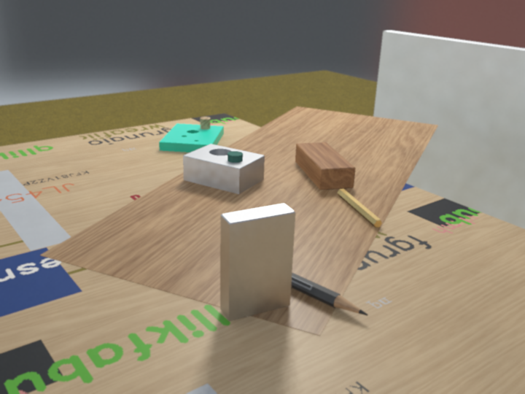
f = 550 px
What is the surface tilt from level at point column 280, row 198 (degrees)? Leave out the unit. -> 0
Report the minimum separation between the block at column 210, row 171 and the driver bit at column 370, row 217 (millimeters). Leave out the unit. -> 82
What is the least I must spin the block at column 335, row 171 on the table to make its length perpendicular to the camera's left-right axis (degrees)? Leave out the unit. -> 14
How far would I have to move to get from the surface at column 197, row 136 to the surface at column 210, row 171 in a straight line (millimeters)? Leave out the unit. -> 141
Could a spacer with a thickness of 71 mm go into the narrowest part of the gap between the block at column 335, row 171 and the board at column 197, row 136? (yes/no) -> Yes
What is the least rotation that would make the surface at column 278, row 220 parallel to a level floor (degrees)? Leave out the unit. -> 90
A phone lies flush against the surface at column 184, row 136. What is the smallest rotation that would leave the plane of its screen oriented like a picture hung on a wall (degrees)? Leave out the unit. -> 89
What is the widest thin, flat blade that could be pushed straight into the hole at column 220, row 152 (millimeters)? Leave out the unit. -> 24
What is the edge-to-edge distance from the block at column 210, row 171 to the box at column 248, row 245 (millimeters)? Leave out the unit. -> 180
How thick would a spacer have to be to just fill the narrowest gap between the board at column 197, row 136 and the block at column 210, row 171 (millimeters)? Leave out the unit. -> 47
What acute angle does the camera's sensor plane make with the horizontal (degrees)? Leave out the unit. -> 67
